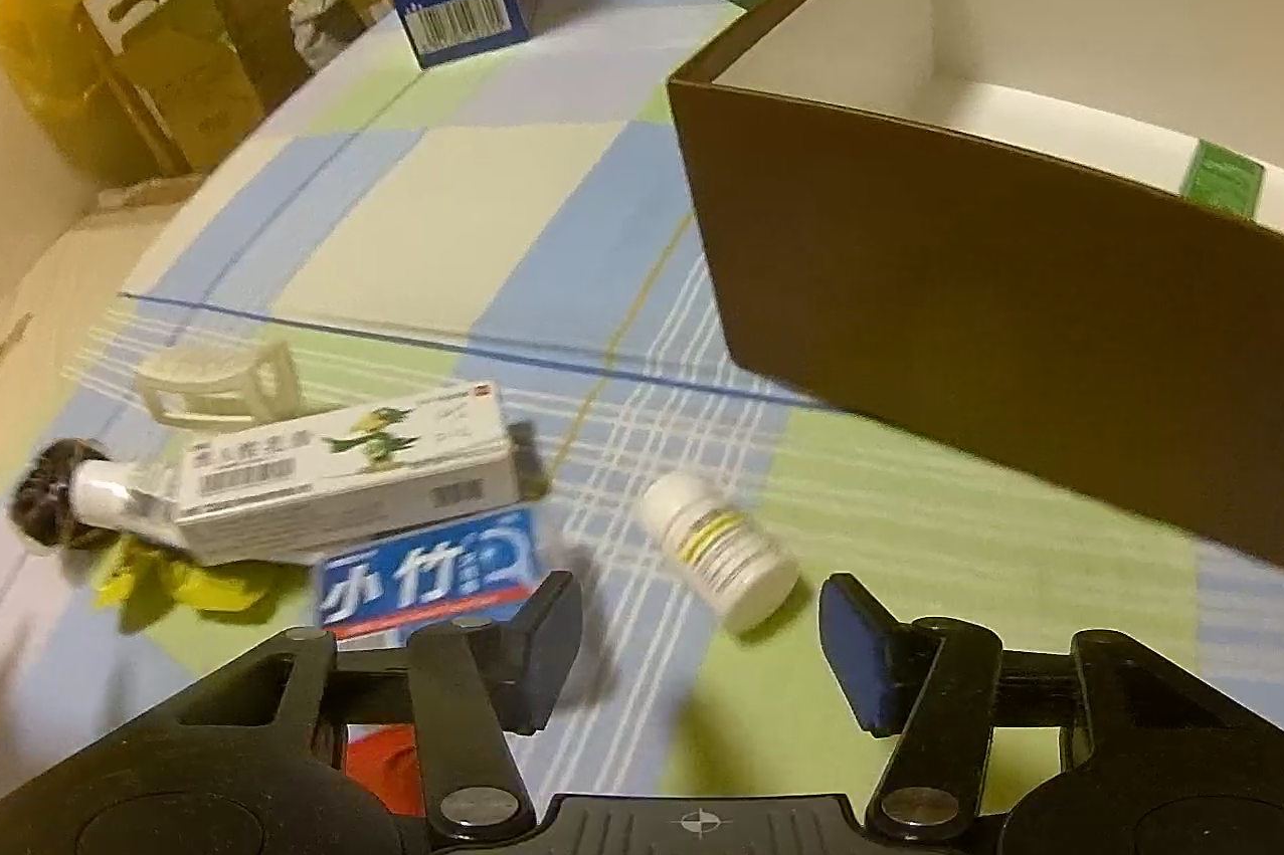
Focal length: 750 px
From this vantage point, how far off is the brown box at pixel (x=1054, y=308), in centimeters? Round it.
17 cm
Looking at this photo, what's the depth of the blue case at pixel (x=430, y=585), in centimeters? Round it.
21 cm
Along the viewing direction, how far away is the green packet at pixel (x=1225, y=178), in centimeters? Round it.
22 cm
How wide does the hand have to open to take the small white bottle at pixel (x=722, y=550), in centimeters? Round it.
3 cm
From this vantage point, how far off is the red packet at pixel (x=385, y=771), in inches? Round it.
7 in
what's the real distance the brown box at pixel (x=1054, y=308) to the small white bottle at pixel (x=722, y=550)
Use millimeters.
110 mm
